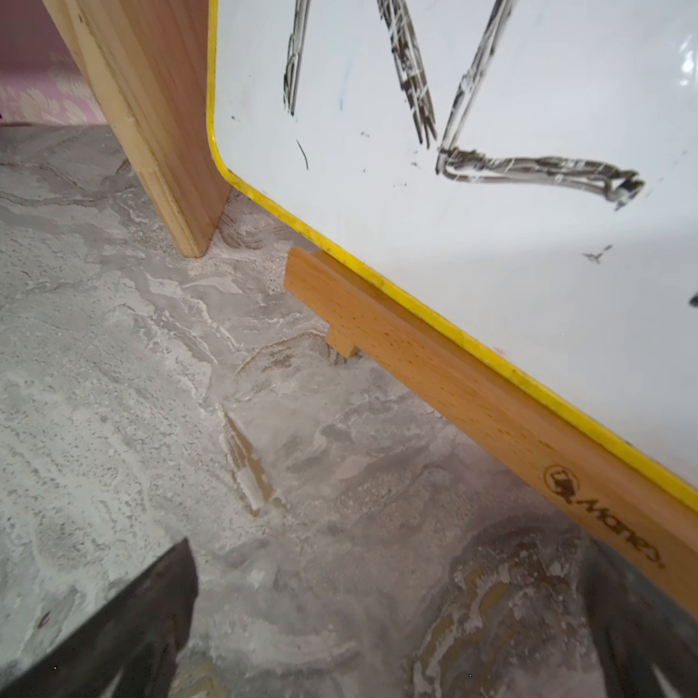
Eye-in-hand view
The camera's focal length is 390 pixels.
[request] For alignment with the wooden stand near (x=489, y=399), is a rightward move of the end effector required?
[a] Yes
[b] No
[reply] a
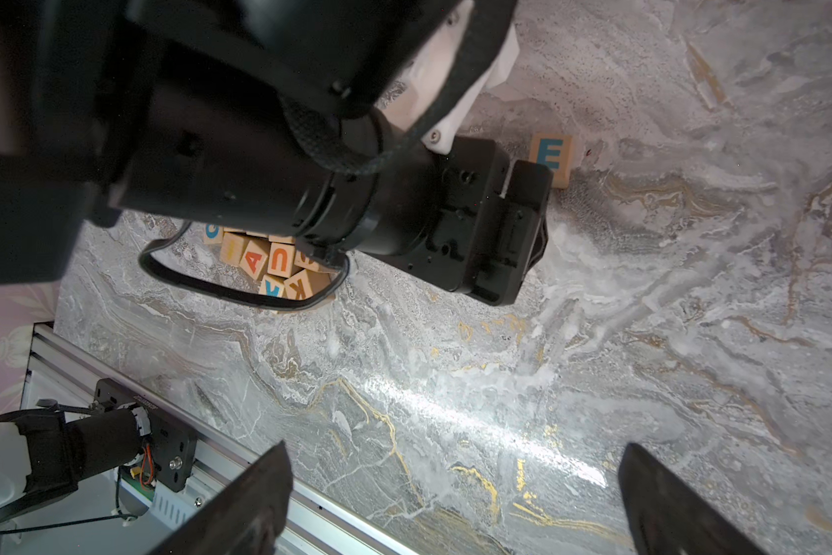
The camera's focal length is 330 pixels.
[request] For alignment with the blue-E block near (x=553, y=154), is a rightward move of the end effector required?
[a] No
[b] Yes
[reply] b
